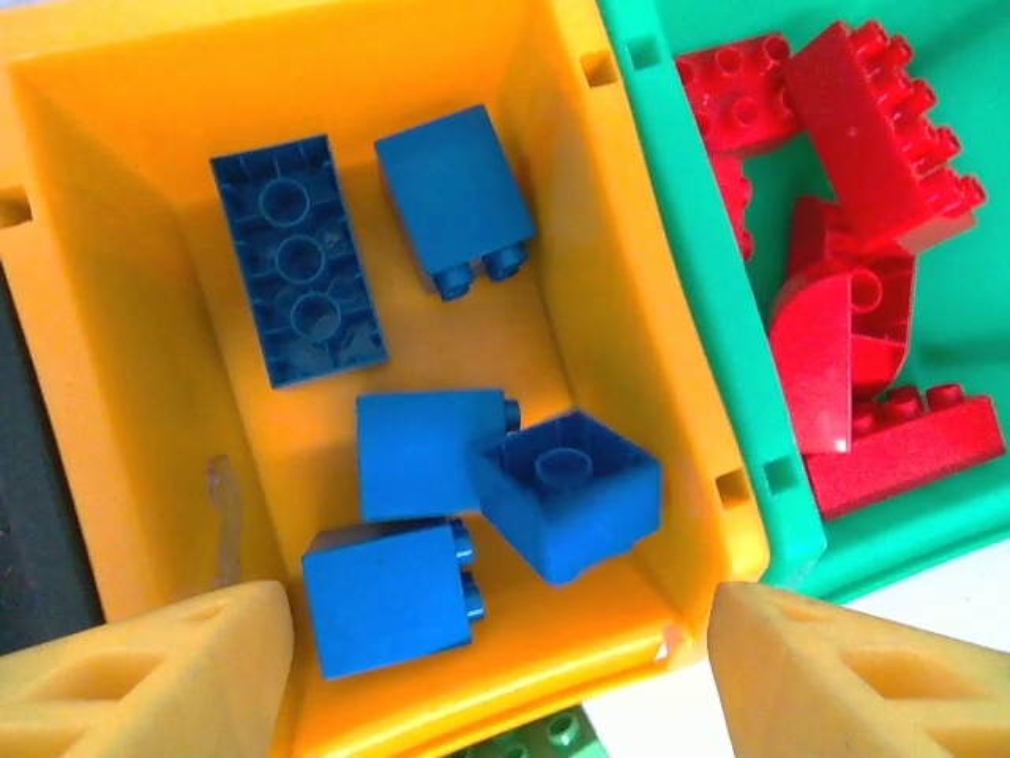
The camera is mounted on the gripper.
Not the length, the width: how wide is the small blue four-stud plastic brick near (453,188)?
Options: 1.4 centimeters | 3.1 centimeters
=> 3.1 centimeters
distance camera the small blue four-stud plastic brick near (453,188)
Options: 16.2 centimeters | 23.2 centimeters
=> 16.2 centimeters
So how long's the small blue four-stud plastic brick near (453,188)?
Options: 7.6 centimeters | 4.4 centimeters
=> 4.4 centimeters
